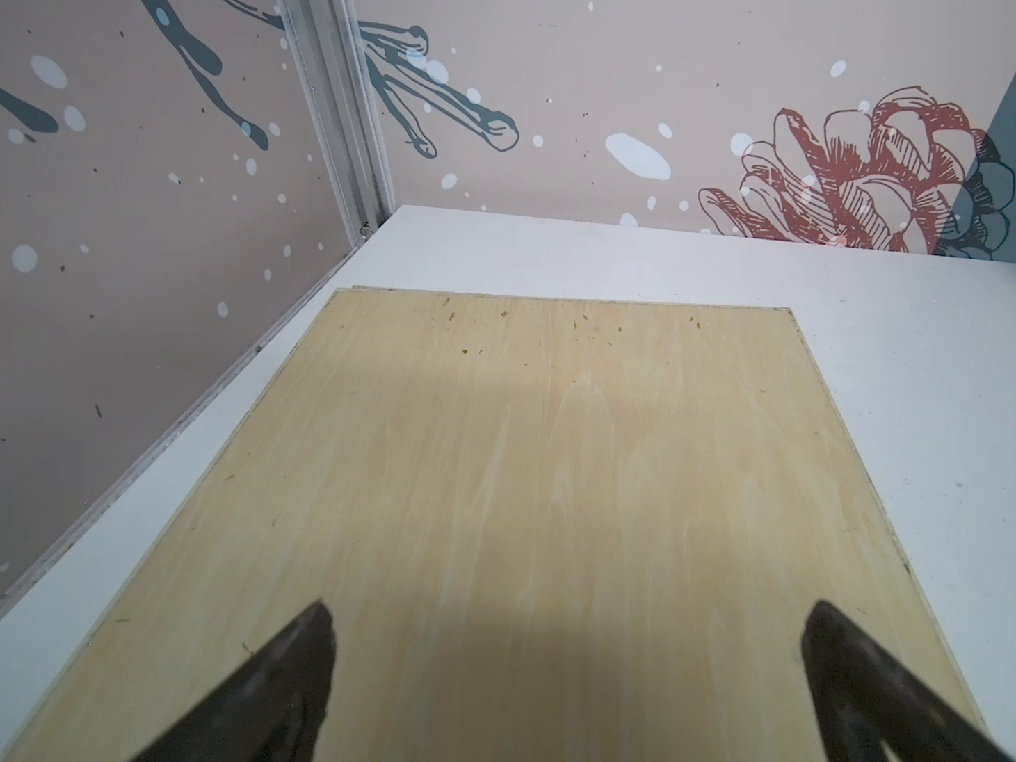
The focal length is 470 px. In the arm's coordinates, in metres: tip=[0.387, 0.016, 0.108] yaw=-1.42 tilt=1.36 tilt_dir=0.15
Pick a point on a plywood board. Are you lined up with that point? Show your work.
Plywood board: pixel (550, 455)
Going straight down, the gripper lands at: (562, 744)
Error right in the picture ~ -0.006 m
Error up in the picture ~ 0.104 m
Picture right, in the arm's axes = (cos(yaw), sin(yaw)) = (cos(-1.42), sin(-1.42)) = (0.150, -0.989)
Picture up, in the arm's axes = (-sin(yaw), cos(yaw)) = (0.989, 0.150)
Move = error right * picture right + error up * picture up = -0.006 * (0.150, -0.989) + 0.104 * (0.989, 0.150) = (0.102, 0.022) m
Goal = tip + move = (0.387, 0.016) + (0.102, 0.022) = (0.489, 0.038) m
Distance to move = sqrt(0.102**2 + 0.022**2) = 0.104 m
Lined up (within 0.02 m)? 0.104 >= 0.02, so no
